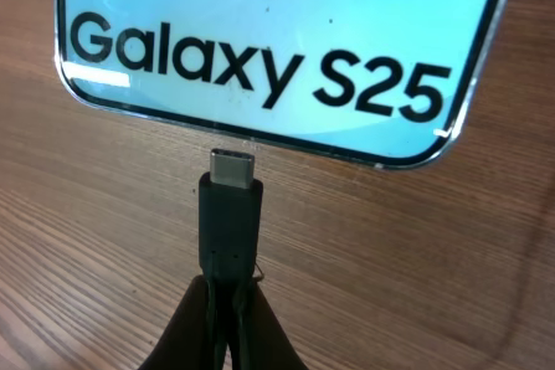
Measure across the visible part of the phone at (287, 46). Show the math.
Actual size: about 7.0 cm
Endpoints: (56, 46), (488, 46)
Apparent size = 488 - 56 = 432 px
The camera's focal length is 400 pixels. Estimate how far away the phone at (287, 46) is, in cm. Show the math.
Distance from the camera = focal length * actual size / apparent size = 400 * 7.0 / 432 = 6.5 cm
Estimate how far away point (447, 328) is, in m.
0.25
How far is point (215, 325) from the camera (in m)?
0.08
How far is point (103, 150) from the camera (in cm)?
37.8
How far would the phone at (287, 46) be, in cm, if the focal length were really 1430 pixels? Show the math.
Distance from the camera = focal length * actual size / apparent size = 1430 * 7.0 / 432 = 23.2 cm
